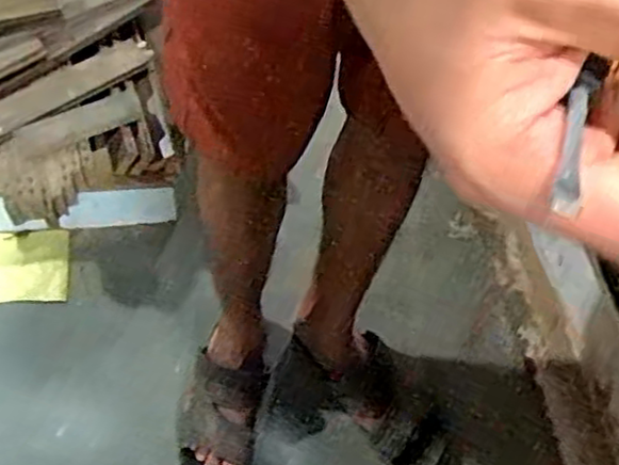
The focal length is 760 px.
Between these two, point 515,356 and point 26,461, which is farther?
point 515,356

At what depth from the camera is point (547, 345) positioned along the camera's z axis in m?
1.128

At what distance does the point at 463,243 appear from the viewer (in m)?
1.155

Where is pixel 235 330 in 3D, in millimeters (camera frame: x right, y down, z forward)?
(-101, 134, 1037)

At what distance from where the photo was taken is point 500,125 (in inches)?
6.69

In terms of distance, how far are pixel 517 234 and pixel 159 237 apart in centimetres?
54.6

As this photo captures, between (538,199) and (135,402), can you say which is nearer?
(538,199)

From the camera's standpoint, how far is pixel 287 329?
41.41 inches

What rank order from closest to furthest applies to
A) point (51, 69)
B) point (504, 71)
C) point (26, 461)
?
point (504, 71), point (26, 461), point (51, 69)

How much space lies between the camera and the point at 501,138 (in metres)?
0.170

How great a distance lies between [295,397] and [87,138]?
0.469m

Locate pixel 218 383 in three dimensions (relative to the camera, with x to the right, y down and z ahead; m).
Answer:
(-0.123, 0.204, 1.016)

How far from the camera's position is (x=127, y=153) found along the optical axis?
108.5 cm

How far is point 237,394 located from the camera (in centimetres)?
101.5

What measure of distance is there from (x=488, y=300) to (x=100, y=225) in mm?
589

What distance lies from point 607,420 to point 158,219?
2.293 ft

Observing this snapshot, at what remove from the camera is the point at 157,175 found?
1.113 m

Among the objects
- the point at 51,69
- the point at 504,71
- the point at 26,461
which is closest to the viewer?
the point at 504,71

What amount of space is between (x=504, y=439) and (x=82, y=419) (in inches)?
23.15

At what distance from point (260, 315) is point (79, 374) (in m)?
0.278

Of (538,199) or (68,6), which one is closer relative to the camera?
(538,199)

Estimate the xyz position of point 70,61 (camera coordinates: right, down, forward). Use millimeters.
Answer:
(-355, -255, 1116)

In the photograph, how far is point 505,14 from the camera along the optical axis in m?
0.167
